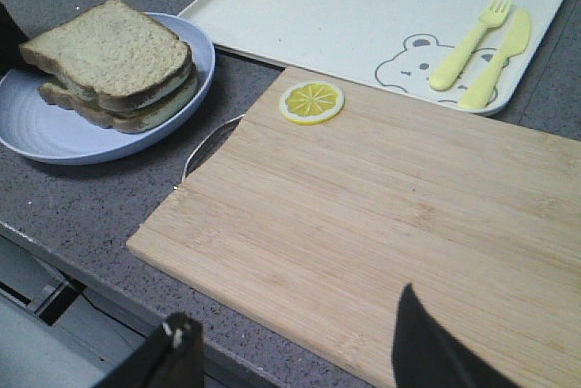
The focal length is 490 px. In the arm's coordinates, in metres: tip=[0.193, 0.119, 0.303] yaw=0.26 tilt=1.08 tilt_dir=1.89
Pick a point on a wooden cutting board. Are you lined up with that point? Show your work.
Wooden cutting board: pixel (304, 226)
Going straight down, the gripper lands: below the image
Gap right in the image ≈ -0.011 m
Gap up in the image ≈ 0.174 m
Image right, in the arm's axes = (cos(yaw), sin(yaw)) = (cos(0.26), sin(0.26)) = (0.966, 0.257)
Image up, in the arm's axes = (-sin(yaw), cos(yaw)) = (-0.257, 0.966)
Move = gap right × image right + gap up × image up = -0.011 × (0.966, 0.257) + 0.174 × (-0.257, 0.966) = (-0.055, 0.165) m
Goal = tip + move = (0.193, 0.119) + (-0.055, 0.165) = (0.138, 0.284) m
Length of the move = √((-0.055)² + 0.165²) = 0.174 m
Lined up (within 0.02 m)? 0.174 ≥ 0.02, so no
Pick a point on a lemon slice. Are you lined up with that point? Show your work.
Lemon slice: pixel (311, 102)
Going straight down, the gripper lands: below the image
Gap right in the image ≈ 0.001 m
Gap up in the image ≈ 0.308 m
Image right, in the arm's axes = (cos(yaw), sin(yaw)) = (cos(0.26), sin(0.26)) = (0.966, 0.257)
Image up, in the arm's axes = (-sin(yaw), cos(yaw)) = (-0.257, 0.966)
Move = gap right × image right + gap up × image up = 0.001 × (0.966, 0.257) + 0.308 × (-0.257, 0.966) = (-0.078, 0.298) m
Goal = tip + move = (0.193, 0.119) + (-0.078, 0.298) = (0.115, 0.417) m
Length of the move = √((-0.078)² + 0.298²) = 0.308 m
Lined up (within 0.02 m)? 0.308 ≥ 0.02, so no
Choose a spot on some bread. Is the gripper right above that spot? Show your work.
Bread: pixel (114, 55)
Going straight down, the gripper lands: below the image
Gap right in the image ≈ -0.177 m
Gap up in the image ≈ 0.360 m
Image right, in the arm's axes = (cos(yaw), sin(yaw)) = (cos(0.26), sin(0.26)) = (0.966, 0.257)
Image up, in the arm's axes = (-sin(yaw), cos(yaw)) = (-0.257, 0.966)
Move = gap right × image right + gap up × image up = -0.177 × (0.966, 0.257) + 0.360 × (-0.257, 0.966) = (-0.264, 0.302) m
Goal = tip + move = (0.193, 0.119) + (-0.264, 0.302) = (-0.071, 0.421) m
Length of the move = √((-0.264)² + 0.302²) = 0.401 m
Lined up (within 0.02 m)? 0.401 ≥ 0.02, so no
